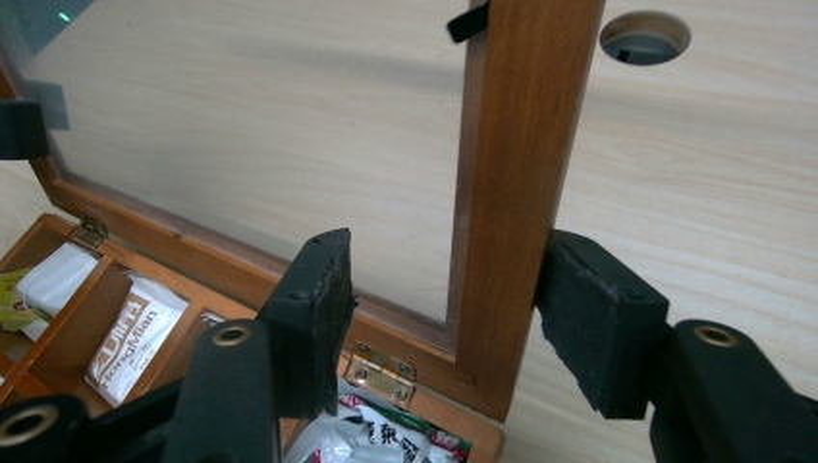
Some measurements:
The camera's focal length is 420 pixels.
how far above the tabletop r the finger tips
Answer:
Approximately 94 mm
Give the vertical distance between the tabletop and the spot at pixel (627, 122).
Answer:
Approximately 0 mm
